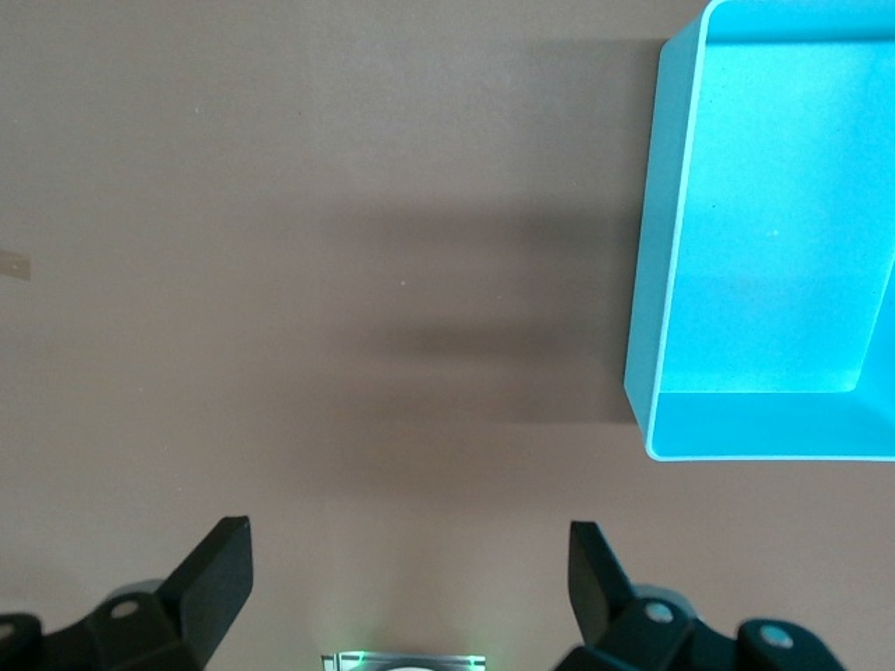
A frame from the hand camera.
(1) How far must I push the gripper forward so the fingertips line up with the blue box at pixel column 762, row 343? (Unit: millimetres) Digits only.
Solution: 332
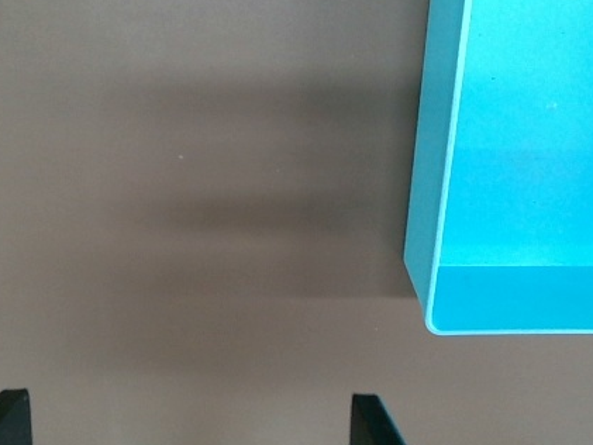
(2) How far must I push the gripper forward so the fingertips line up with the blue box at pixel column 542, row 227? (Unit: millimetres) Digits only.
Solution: 335
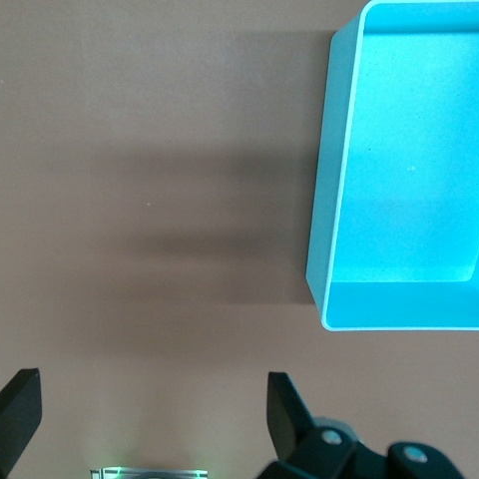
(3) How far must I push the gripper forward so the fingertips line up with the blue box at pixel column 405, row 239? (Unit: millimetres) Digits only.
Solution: 331
